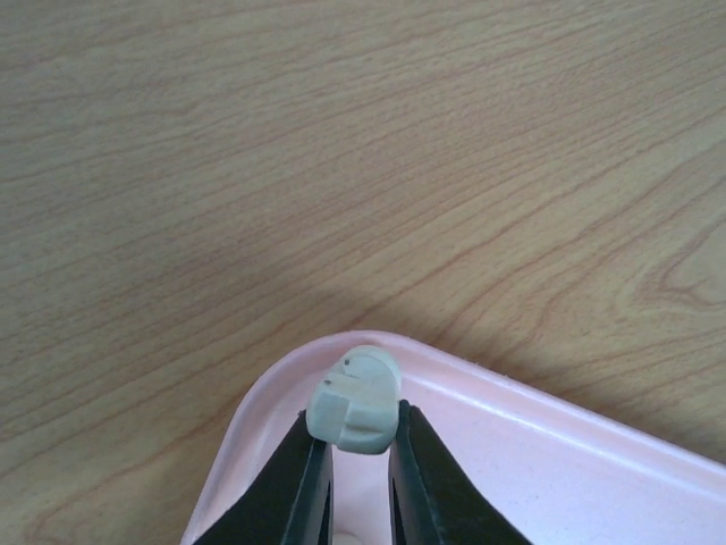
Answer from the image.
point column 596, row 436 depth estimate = 12.4 cm
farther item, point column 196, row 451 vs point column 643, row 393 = point column 643, row 393
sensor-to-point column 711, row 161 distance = 14.9 cm
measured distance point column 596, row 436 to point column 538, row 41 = 12.4 cm
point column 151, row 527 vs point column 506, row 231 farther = point column 506, row 231
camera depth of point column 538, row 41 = 14.4 cm
